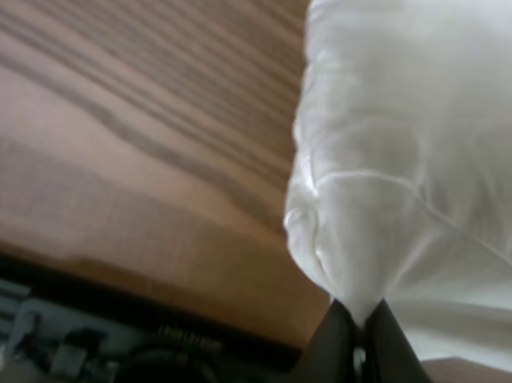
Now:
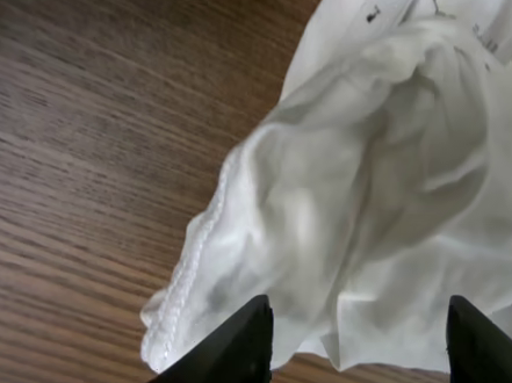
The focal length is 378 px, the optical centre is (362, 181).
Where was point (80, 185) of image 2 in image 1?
out of view
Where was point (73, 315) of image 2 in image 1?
[260, 34]
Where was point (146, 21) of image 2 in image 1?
out of view
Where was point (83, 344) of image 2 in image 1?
[262, 63]
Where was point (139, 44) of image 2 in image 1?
out of view
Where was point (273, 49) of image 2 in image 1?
out of view
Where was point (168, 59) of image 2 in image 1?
out of view
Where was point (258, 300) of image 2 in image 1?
on the gripper
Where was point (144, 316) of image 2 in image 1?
[307, 41]
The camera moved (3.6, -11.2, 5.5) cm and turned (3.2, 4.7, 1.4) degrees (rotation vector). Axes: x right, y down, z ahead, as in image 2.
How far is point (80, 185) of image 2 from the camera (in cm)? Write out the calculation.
Match in image 1: out of view, so can't triangulate
Depth ≈ 11.8 cm
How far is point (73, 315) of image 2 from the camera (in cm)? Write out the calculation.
Match in image 1: (260, 34)
Lens distortion: small
Corrected for the turn = (260, 34) rotated by (-3.2, -4.7, -1.4) degrees = (225, 57)
Shift in y = 57 - 315 = -258 px
Pixels from centre = 57 - 181 = -124 px
Depth = (focal length * move down - pixels from centre * move ahead) / shift = (378 * (-11.2) - (-124) * 5.5) / (-258) = (-4233.6 - (-682)) / (-258) = -3551.6 / (-258) = 13.8 cm
